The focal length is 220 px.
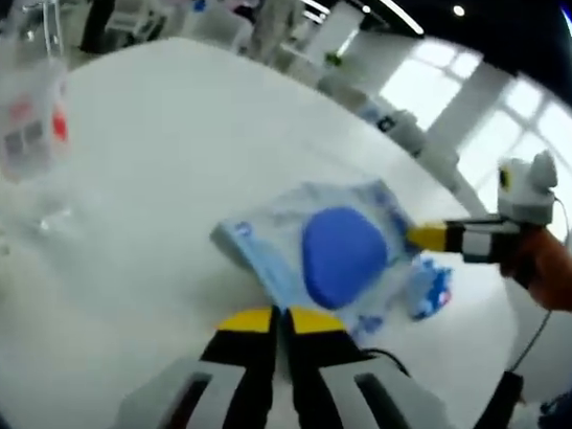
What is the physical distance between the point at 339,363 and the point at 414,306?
0.778 ft

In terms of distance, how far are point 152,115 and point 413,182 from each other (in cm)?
77.9

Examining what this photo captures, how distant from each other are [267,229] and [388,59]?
5.124m

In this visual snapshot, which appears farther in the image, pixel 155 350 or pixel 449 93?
pixel 449 93

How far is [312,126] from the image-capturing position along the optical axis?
0.468 meters

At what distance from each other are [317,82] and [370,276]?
2.763m

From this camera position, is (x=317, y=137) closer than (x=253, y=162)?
No

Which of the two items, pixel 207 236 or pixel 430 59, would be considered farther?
pixel 430 59

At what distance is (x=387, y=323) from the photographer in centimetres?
20.5

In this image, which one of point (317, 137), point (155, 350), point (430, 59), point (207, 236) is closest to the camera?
point (155, 350)

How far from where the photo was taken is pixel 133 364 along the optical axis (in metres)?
0.083

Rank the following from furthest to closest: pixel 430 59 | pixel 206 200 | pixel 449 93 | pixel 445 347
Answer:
pixel 430 59 > pixel 449 93 > pixel 445 347 > pixel 206 200

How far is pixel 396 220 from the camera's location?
0.721 ft

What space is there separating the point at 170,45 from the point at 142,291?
713mm

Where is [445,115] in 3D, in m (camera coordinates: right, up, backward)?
(2.174, 1.331, -2.213)

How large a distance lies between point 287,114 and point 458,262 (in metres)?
0.605

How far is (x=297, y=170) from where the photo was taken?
30.5 cm

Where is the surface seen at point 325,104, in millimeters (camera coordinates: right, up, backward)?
(149, 405, -741)

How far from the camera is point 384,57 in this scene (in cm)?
355.5

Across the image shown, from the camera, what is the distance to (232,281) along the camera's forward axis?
6.12 inches

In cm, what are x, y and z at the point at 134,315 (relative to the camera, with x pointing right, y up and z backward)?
(-9.2, -6.2, -10.3)

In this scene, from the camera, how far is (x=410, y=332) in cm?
21.4

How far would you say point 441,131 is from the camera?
89.66 inches
